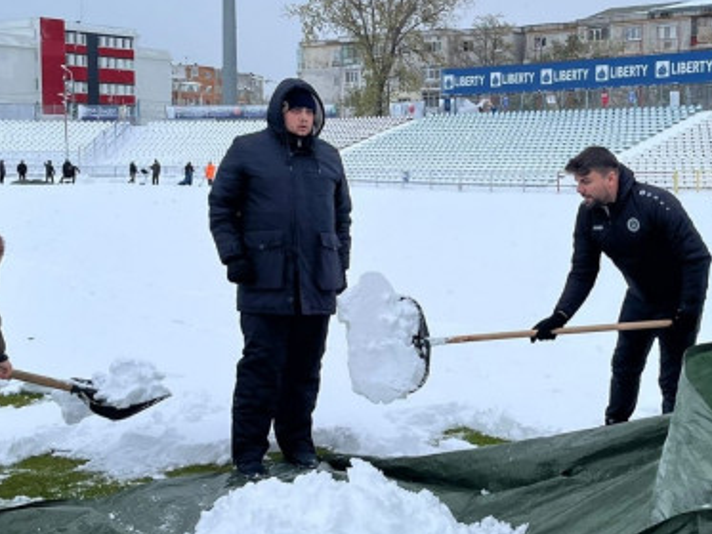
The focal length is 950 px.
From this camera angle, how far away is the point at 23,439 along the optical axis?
5074 millimetres

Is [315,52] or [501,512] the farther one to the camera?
[315,52]

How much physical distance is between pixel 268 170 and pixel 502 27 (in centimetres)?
5040

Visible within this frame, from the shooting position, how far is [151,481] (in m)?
4.27

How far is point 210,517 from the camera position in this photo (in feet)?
10.2

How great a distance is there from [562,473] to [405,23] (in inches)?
1550

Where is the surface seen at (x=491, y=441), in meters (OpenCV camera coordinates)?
(0.70, 0.91, 4.91)

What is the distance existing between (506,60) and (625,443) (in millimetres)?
50851

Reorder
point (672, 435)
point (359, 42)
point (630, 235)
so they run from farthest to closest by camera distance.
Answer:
point (359, 42)
point (630, 235)
point (672, 435)

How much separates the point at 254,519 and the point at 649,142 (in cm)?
2503

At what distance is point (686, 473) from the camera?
2365 mm

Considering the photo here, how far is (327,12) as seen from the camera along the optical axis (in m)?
41.3

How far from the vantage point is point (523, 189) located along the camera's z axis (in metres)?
21.8

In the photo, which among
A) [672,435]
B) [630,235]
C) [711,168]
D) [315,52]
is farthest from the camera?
[315,52]

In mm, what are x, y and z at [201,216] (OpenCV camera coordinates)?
(-2752, -918, 17578)

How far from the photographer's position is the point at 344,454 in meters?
4.66

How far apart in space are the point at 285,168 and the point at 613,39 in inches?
2126

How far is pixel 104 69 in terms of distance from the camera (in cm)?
7264

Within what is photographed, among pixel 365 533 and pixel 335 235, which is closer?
pixel 365 533

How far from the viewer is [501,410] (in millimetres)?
5232

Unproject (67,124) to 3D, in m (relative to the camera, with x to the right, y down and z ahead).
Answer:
(-11.41, -5.70, 39.55)

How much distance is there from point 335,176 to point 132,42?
75.5 metres

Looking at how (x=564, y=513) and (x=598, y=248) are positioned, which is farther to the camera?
(x=598, y=248)
